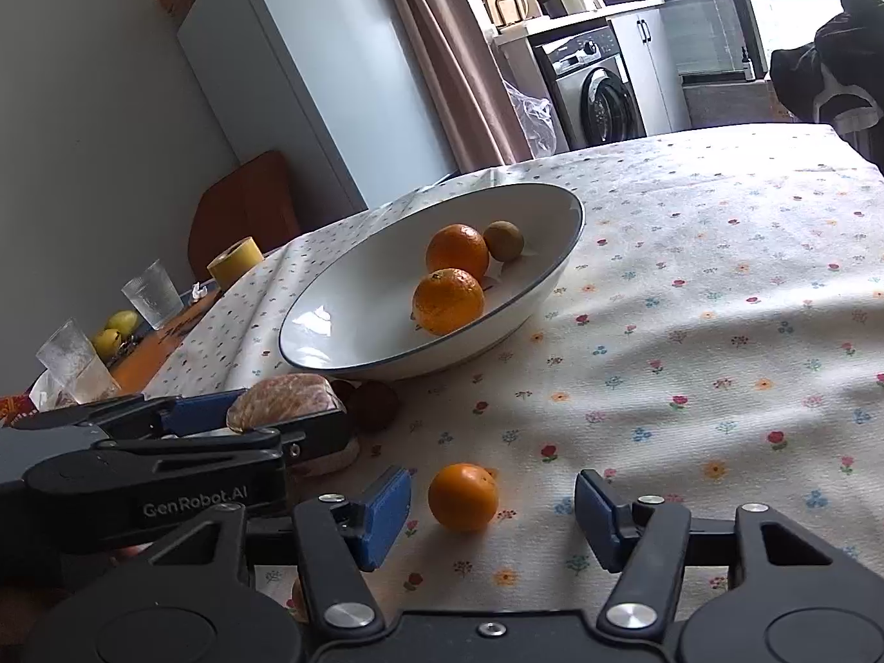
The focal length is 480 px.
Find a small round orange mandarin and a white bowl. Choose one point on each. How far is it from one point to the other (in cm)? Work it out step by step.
Small round orange mandarin: at (458, 246), depth ≈ 29.0 cm
White bowl: at (350, 325), depth ≈ 32.3 cm
Gap in the image plane ≈ 9.0 cm
Depth gap = 32.3 − 29.0 = 3.3 cm
Total distance = √(gap in the image plane² + depth gap²) = √(9.0² + 3.3²) = 9.6 cm
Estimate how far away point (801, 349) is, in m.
0.174
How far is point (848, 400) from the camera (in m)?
0.145
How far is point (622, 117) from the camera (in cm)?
179.3
